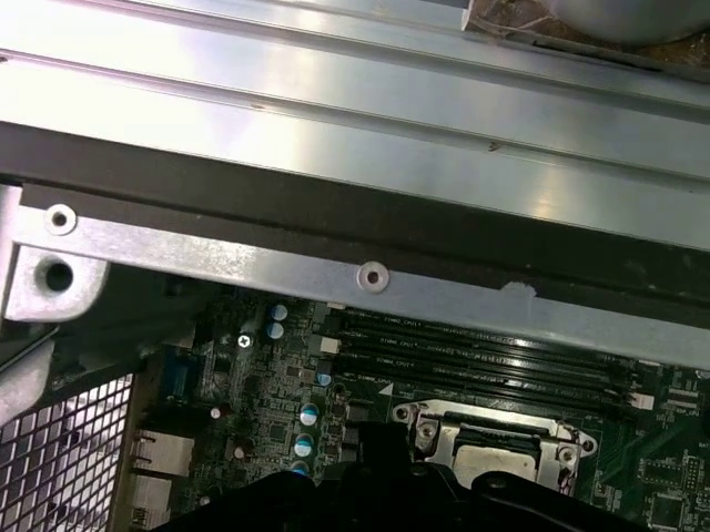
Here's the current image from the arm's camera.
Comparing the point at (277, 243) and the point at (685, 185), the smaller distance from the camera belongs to the point at (277, 243).
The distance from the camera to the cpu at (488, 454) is 0.208m.
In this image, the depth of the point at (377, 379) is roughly 0.216m.
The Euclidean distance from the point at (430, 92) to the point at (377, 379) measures 0.159m.
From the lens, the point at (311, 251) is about 0.069m away.
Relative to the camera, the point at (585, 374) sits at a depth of 0.215m.
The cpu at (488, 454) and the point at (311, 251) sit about 0.181m from each other.
